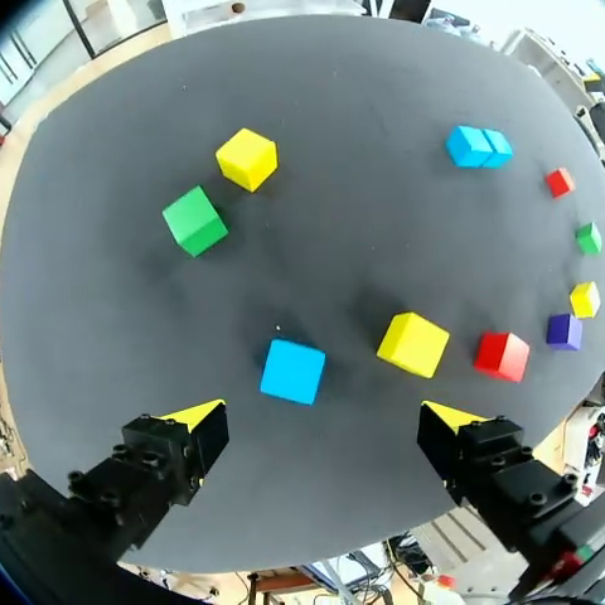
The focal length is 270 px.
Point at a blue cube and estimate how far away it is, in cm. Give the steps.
Location: (294, 366)
Endpoints: (285, 399), (300, 344)
Size in pixels = sqrt((300 - 285)**2 + (399 - 344)**2) = 57 px
Actual size ~ 3.1 cm
Distance from the camera = focal length * actual size / size in pixels = 270 * 3.1 / 57 = 14.7 cm
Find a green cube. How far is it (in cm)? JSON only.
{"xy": [197, 226], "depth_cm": 14.2}
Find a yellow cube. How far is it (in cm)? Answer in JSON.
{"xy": [415, 343], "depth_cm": 14.6}
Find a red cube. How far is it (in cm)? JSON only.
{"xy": [502, 359], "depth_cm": 15.3}
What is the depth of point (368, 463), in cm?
16.3
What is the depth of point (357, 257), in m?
0.180
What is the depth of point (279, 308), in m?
0.169
